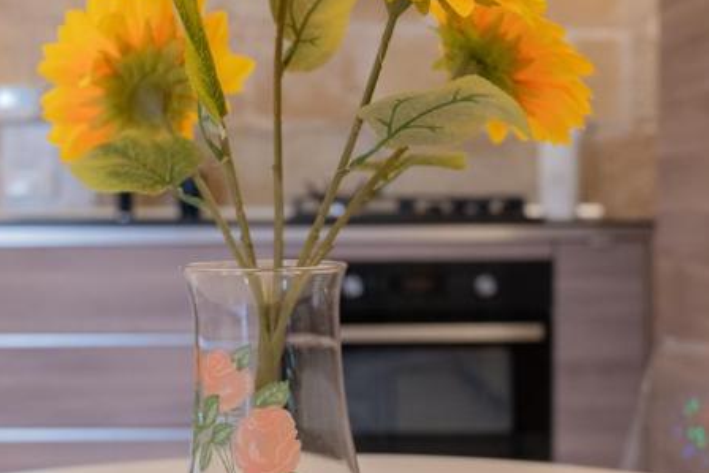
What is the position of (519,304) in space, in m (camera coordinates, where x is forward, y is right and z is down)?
(2.90, 0.37, 0.15)

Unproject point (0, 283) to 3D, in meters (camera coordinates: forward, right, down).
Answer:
(2.84, -0.79, 0.10)

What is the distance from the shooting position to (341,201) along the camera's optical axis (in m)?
3.28

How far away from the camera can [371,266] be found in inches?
113

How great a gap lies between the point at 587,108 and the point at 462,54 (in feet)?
0.25

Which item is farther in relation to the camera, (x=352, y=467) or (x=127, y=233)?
(x=127, y=233)

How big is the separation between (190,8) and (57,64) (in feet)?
0.38

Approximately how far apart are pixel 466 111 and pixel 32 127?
2.88 metres

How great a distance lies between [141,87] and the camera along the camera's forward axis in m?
0.73

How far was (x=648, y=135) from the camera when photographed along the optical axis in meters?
3.41

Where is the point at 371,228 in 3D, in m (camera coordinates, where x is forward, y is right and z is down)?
(2.86, 0.04, -0.02)

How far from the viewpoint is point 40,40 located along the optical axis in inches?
128

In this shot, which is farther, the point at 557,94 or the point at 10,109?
the point at 10,109

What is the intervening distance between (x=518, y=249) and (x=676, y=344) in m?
1.52

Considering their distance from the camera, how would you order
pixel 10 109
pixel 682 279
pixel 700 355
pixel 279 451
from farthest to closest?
pixel 10 109 > pixel 682 279 > pixel 700 355 > pixel 279 451

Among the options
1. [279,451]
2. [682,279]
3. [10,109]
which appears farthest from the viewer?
[10,109]

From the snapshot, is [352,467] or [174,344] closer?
[352,467]

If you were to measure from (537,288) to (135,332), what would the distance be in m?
0.91

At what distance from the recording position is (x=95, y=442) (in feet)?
9.34

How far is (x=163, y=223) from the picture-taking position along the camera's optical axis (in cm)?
286

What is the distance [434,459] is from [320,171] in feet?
7.42

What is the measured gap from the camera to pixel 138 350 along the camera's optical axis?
284 cm

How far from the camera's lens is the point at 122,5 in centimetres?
71
